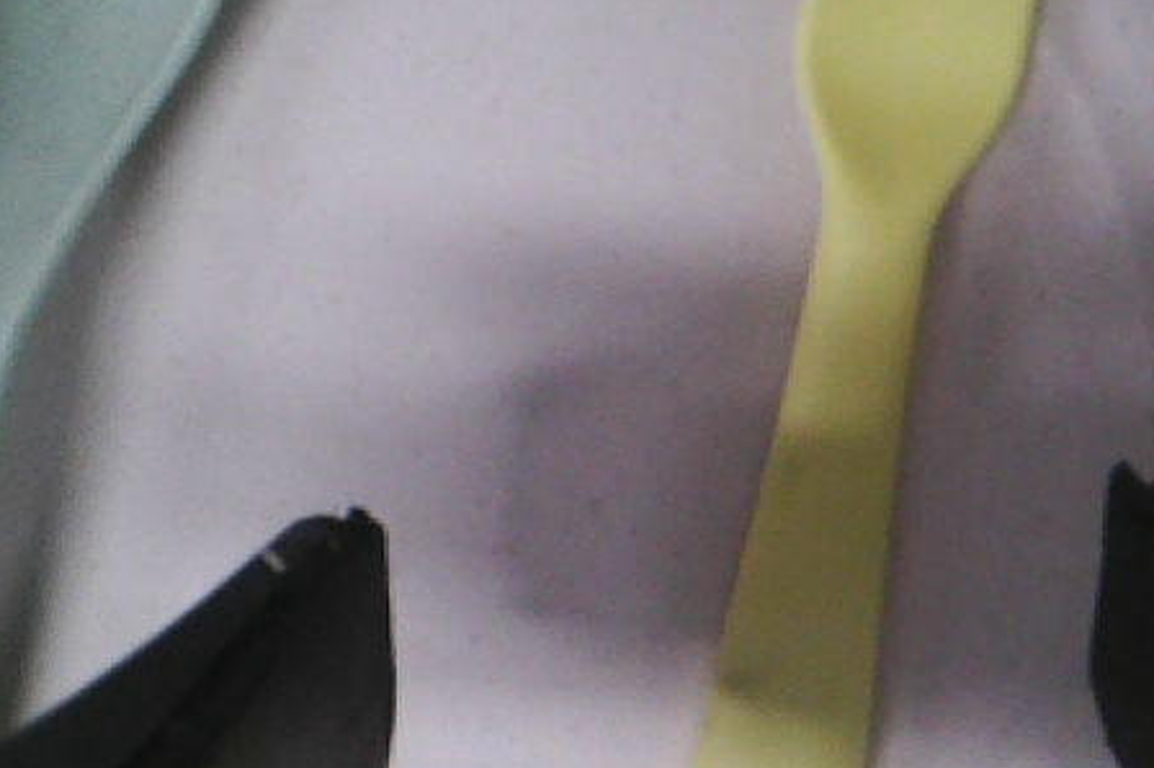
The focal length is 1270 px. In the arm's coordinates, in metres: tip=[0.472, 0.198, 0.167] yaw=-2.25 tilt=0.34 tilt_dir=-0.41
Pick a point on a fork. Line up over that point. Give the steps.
Fork: pixel (887, 310)
Where the gripper would land: (762, 529)
Gap right in the image ≈ 0.015 m
Gap up in the image ≈ 0.025 m
Image right, in the arm's axes = (cos(yaw), sin(yaw)) = (cos(-2.25), sin(-2.25)) = (-0.628, -0.778)
Image up, in the arm's axes = (-sin(yaw), cos(yaw)) = (0.778, -0.628)
Move = gap right × image right + gap up × image up = 0.015 × (-0.628, -0.778) + 0.025 × (0.778, -0.628) = (0.010, -0.027) m
Goal = tip + move = (0.472, 0.198) + (0.010, -0.027) = (0.482, 0.171) m
Length of the move = √(0.010² + (-0.027)²) = 0.029 m
Lined up already (within 0.02 m)? 0.029 ≥ 0.02, so no
